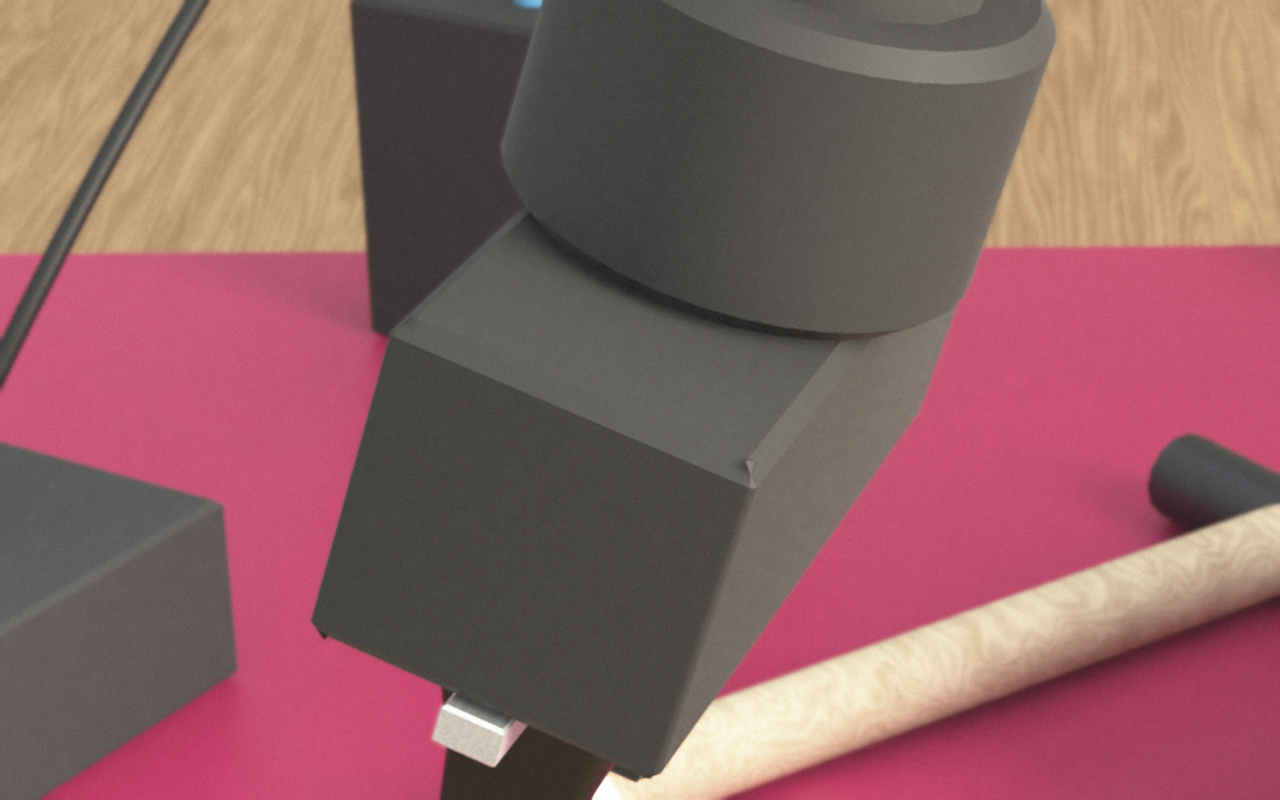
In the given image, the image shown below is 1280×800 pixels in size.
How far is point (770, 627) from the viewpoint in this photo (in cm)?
114.1

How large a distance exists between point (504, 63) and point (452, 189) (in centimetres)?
5.3

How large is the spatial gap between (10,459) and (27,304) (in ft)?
0.213

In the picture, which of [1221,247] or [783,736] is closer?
[783,736]

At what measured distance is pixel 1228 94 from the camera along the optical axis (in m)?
3.602

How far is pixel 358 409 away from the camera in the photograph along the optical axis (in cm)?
129.2

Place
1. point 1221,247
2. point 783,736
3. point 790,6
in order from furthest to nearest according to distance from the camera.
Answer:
point 1221,247, point 783,736, point 790,6

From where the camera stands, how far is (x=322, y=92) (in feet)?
12.123

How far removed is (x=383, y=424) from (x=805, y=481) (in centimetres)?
6.0

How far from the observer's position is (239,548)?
1.201 m

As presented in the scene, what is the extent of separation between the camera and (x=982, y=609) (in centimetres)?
109.1

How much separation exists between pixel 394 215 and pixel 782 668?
0.274m

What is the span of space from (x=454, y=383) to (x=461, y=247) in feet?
2.688

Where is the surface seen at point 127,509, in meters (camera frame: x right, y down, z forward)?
(-0.141, 0.030, 1.098)

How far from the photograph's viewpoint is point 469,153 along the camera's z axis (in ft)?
4.243

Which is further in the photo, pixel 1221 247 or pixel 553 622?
pixel 1221 247

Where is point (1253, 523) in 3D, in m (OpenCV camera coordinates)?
(0.175, 0.035, 1.133)

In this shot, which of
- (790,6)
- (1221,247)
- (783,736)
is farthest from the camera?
(1221,247)

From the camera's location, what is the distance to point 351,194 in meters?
3.450

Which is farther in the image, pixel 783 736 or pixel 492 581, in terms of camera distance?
pixel 783 736

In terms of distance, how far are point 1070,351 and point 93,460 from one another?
0.322 metres

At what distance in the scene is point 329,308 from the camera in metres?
1.371

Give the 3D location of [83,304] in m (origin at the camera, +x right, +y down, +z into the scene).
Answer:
(-0.193, -0.033, 1.382)
